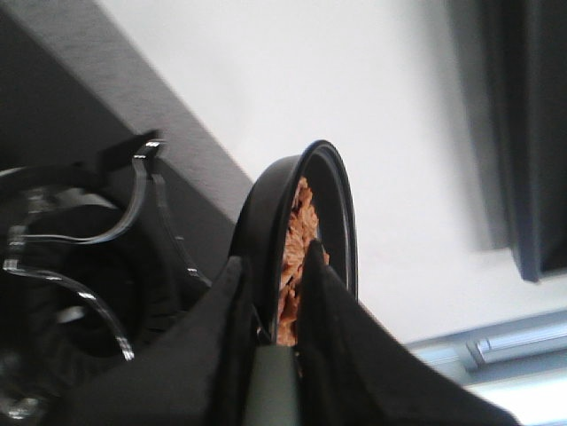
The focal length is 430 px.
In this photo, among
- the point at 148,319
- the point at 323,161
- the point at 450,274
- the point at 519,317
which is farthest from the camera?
the point at 519,317

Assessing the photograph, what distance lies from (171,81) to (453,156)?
0.37 meters

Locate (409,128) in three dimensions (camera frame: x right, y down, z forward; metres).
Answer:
(0.155, -0.081, 0.540)

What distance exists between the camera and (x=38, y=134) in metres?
0.29

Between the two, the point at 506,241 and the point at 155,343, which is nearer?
the point at 155,343

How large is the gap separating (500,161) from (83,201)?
0.53 meters

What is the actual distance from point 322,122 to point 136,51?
219mm

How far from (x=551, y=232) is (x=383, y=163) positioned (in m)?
0.29

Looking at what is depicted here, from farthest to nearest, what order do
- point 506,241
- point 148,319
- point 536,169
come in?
point 506,241, point 536,169, point 148,319

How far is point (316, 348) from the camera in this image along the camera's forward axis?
9.1 cm

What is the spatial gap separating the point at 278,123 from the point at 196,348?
1.525 ft

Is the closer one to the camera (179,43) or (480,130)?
(179,43)

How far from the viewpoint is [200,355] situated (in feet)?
0.23

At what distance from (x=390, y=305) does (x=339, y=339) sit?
37.12 inches

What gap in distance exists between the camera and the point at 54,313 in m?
0.22

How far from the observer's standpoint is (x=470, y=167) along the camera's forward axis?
606mm

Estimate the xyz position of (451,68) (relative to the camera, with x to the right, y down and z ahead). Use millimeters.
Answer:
(180, -134, 472)

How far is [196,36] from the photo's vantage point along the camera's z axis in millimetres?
431

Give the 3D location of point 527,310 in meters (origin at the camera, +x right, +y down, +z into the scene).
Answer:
(0.573, 0.274, 1.031)

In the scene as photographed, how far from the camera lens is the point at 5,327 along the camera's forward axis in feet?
0.68

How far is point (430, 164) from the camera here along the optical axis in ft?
1.96

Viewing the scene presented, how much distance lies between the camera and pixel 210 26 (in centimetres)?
42.1

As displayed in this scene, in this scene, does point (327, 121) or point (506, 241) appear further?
point (506, 241)
